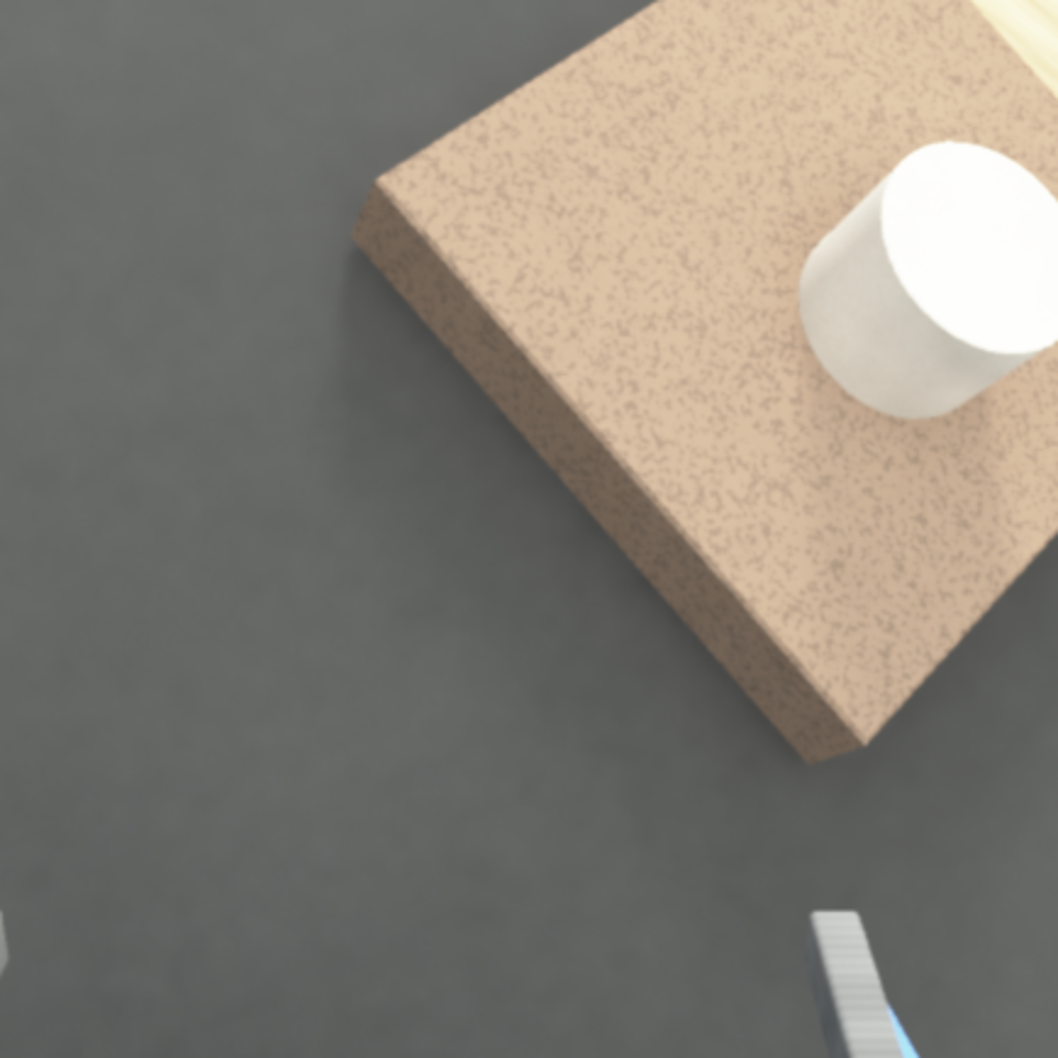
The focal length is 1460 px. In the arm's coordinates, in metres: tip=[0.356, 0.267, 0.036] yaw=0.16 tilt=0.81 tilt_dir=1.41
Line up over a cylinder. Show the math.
Cylinder: at (942, 281)
Spot straight below the gripper: (283, 968)
Error right in the image ≈ 0.095 m
Error up in the image ≈ 0.109 m
Image right, in the arm's axes = (cos(yaw), sin(yaw)) = (cos(0.16), sin(0.16)) = (0.987, 0.159)
Image up, in the arm's axes = (-sin(yaw), cos(yaw)) = (-0.159, 0.987)
Move = error right × image right + error up × image up = 0.095 × (0.987, 0.159) + 0.109 × (-0.159, 0.987) = (0.076, 0.123) m
Target = tip + move = (0.356, 0.267) + (0.076, 0.123) = (0.432, 0.390) m
Distance to move = √(0.076² + 0.123²) = 0.145 m
Lined up before the move (within 0.02 m)? 0.145 ≥ 0.02, so no
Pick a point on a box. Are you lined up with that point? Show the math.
Box: at (693, 344)
Spot straight below the gripper: (283, 968)
Error right in the image ≈ 0.063 m
Error up in the image ≈ 0.106 m
Image right, in the arm's axes = (cos(yaw), sin(yaw)) = (cos(0.16), sin(0.16)) = (0.987, 0.159)
Image up, in the arm's axes = (-sin(yaw), cos(yaw)) = (-0.159, 0.987)
Move = error right × image right + error up × image up = 0.063 × (0.987, 0.159) + 0.106 × (-0.159, 0.987) = (0.045, 0.115) m
Target = tip + move = (0.356, 0.267) + (0.045, 0.115) = (0.401, 0.382) m
Distance to move = √(0.045² + 0.115²) = 0.123 m
Lined up (within 0.02 m)? 0.123 ≥ 0.02, so no
